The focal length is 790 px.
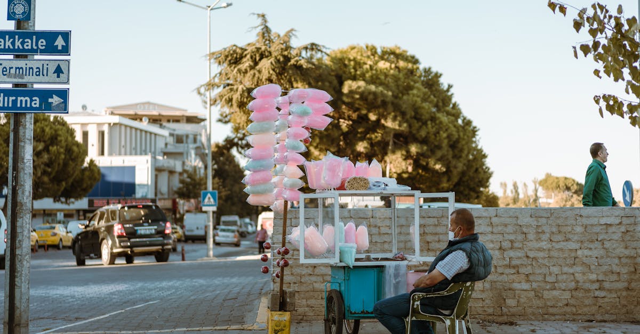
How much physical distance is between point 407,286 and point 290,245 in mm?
2581

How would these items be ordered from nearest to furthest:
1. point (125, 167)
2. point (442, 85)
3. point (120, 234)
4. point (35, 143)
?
1. point (120, 234)
2. point (442, 85)
3. point (35, 143)
4. point (125, 167)

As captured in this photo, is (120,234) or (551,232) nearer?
(551,232)

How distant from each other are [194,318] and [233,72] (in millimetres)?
18540

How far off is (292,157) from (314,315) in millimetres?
2515

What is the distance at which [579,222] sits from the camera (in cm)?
996

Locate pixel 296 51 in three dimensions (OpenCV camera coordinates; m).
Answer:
(-0.84, -4.11, 27.88)

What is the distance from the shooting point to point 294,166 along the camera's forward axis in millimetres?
8312

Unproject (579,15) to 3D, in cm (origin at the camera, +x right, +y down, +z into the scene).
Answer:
(197, -115, 595)

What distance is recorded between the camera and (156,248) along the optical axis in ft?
84.2

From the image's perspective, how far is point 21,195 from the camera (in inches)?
315

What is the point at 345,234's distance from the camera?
8.23 m

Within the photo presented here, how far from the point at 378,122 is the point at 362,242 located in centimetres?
2478

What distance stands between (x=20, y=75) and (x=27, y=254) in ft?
6.00

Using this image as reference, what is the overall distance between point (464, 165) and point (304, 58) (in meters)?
12.5

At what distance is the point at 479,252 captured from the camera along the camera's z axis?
6.41 metres

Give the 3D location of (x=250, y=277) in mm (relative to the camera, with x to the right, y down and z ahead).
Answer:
(-1662, 2637, 18750)

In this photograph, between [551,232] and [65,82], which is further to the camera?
[551,232]

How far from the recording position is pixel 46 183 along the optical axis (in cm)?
4825

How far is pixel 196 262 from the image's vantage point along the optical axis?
26.7m

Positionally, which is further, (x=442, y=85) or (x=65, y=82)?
(x=442, y=85)

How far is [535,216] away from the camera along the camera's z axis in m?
9.98

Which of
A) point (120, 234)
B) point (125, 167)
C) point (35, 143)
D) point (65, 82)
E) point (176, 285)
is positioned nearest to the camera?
point (65, 82)
